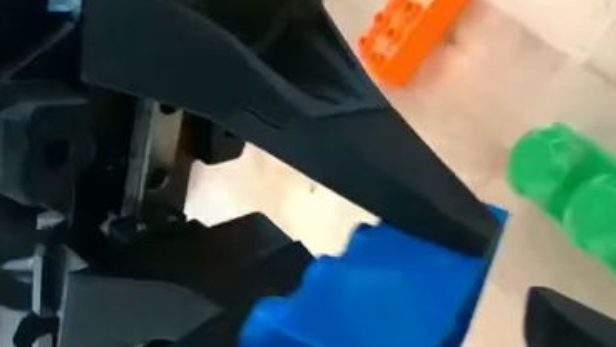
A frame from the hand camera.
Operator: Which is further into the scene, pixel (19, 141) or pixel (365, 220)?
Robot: pixel (365, 220)
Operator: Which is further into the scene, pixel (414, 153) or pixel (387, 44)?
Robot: pixel (387, 44)
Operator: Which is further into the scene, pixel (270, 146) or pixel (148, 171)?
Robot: pixel (148, 171)
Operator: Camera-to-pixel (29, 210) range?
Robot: 12.5 centimeters
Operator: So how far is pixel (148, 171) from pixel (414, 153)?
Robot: 6.7 centimeters
